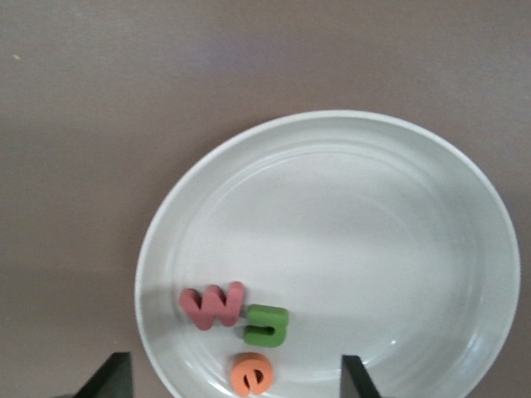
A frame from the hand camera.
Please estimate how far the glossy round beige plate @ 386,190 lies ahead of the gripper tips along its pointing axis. It's 1.5 in.
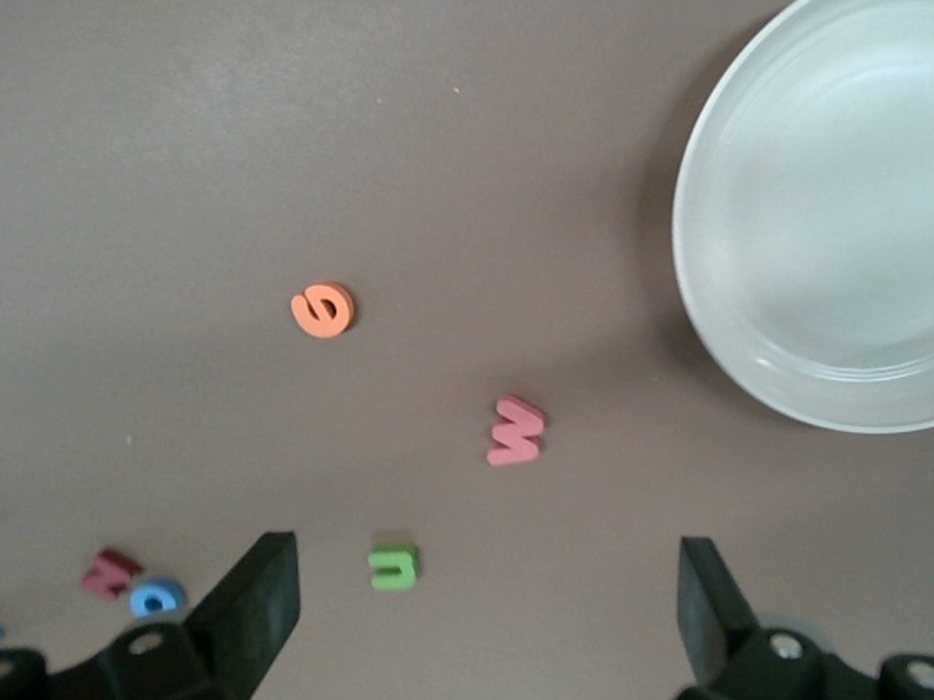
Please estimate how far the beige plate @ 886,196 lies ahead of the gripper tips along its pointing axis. It's 5.1 in.
